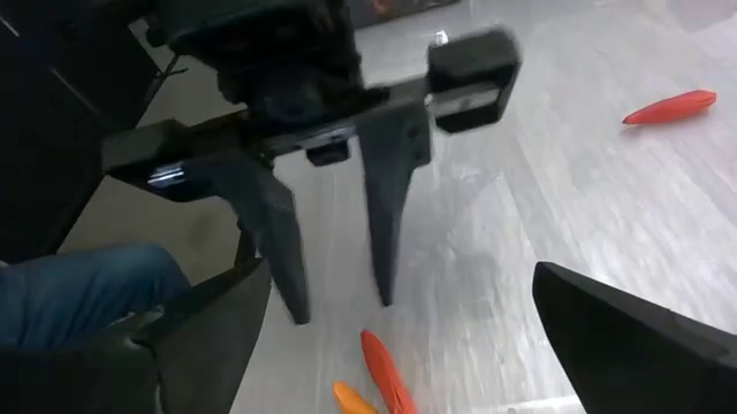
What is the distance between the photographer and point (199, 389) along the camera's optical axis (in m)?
0.07

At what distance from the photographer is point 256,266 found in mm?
96

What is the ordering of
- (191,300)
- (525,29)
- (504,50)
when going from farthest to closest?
1. (525,29)
2. (504,50)
3. (191,300)

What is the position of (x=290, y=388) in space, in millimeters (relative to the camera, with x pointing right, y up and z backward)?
(-43, -98, -203)

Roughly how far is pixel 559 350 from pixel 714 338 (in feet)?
0.12

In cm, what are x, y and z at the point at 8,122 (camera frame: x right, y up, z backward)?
(-157.9, 37.9, -162.0)

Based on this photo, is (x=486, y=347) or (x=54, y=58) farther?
(x=54, y=58)

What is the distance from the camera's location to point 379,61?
395 millimetres

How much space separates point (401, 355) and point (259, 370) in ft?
0.27

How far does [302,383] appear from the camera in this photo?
203mm

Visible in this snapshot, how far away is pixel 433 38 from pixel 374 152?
301mm

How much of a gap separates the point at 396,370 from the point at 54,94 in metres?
2.37

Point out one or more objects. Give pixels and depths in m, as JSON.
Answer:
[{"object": "chilies", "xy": [380, 370], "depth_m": 0.186}]

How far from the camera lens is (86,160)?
195.2cm

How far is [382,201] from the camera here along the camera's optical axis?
15.2 cm

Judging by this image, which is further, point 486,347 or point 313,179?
point 313,179

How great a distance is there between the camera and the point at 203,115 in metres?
2.12

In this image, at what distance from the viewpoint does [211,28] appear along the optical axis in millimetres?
109
